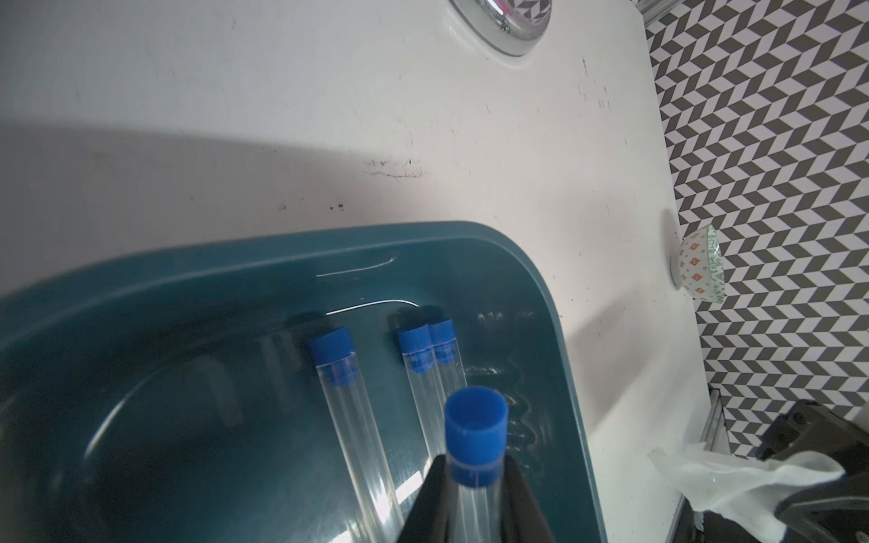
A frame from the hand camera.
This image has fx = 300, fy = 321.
Which horizontal direction in the frame leads the blue cap at (475, 402) to the white tissue wad? Right.
does moving the white tissue wad to the blue cap at (475, 402) mean bringing it closer to the camera or farther from the camera? Closer.
quick one: in the image, would the blue cap at (475, 402) go down or up to get to the white tissue wad? Down.
With fingers that open to 3 centimetres, is the blue cap at (475, 402) too wide for the gripper to close around it? True or false? False.
